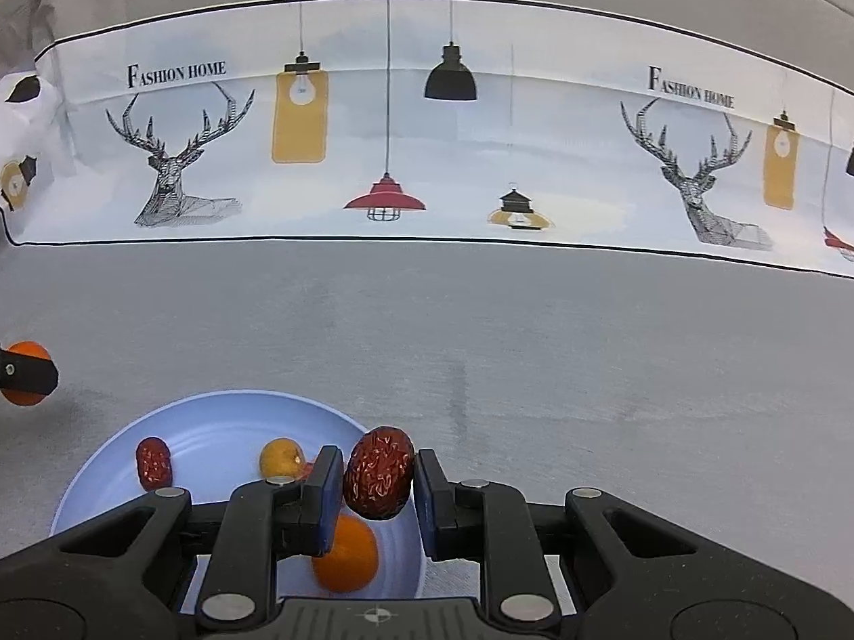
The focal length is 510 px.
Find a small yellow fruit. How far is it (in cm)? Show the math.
Pixel: (283, 457)
Edges: (259, 457), (304, 458)
Span in pixels = sqrt((304 - 259)**2 + (458 - 457)**2) = 45 px
Real span ~ 2.5 cm
Distance from the camera = focal length * real span / span in pixels = 510 * 2.5 / 45 = 28.3 cm
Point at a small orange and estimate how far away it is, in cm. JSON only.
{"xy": [347, 567], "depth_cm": 21.7}
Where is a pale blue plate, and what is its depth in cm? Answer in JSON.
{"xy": [215, 436], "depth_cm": 29.4}
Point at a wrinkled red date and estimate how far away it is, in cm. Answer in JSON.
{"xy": [377, 479], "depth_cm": 13.4}
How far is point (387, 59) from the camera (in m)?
0.499
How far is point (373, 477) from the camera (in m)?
0.134
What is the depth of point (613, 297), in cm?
40.0
